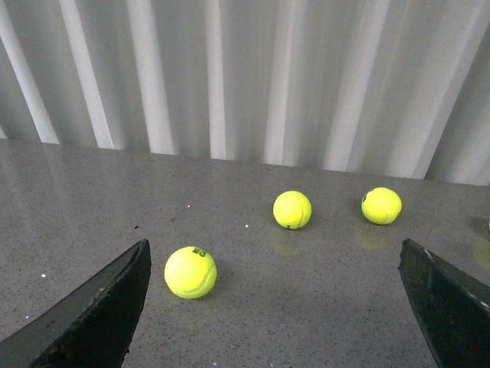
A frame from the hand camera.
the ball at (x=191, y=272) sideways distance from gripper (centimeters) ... 7.3 to the left
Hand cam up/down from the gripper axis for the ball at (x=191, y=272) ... down
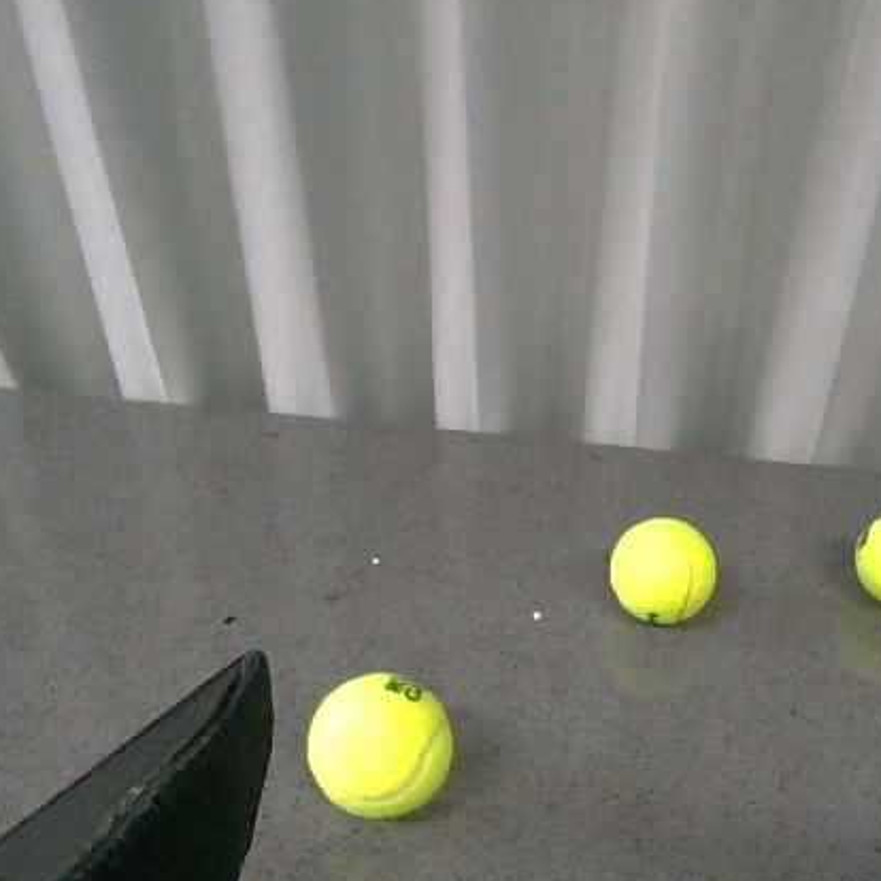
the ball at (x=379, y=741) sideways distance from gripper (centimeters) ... 7.6 to the left
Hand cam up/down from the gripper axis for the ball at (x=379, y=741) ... down
